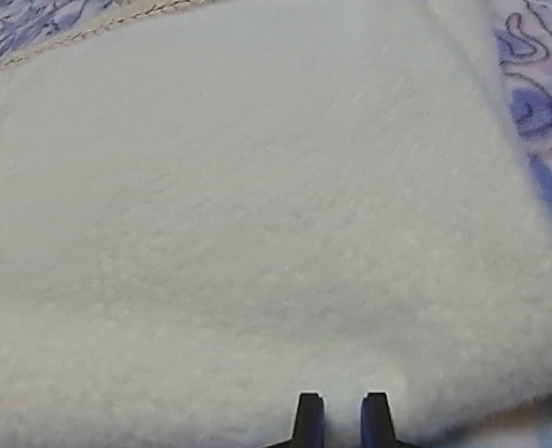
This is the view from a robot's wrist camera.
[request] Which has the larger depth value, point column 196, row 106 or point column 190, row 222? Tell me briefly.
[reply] Point column 196, row 106 is the farther one.
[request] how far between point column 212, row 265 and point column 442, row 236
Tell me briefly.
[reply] About 7.4 cm.
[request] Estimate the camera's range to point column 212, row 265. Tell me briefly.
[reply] Roughly 15.6 cm.
